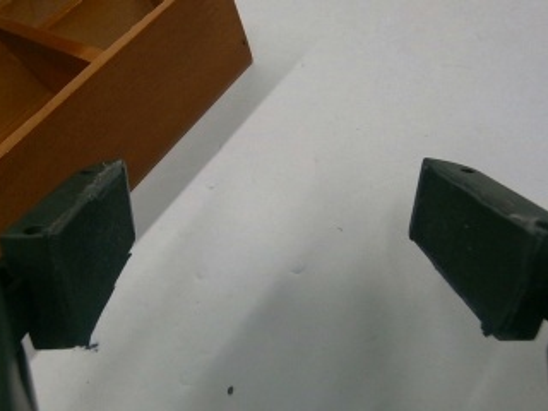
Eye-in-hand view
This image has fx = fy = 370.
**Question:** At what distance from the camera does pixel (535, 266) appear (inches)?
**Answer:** Depth: 2.8 inches.

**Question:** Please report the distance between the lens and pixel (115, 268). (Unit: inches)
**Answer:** 3.5 inches.

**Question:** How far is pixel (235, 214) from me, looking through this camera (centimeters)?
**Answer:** Around 14.9 centimeters.

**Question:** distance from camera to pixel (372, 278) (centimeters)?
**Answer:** 12.3 centimeters, roughly.

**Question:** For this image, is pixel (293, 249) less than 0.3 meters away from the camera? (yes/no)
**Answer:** Yes.

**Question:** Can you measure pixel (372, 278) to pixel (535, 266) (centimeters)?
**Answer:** It comes to 5.6 centimeters.

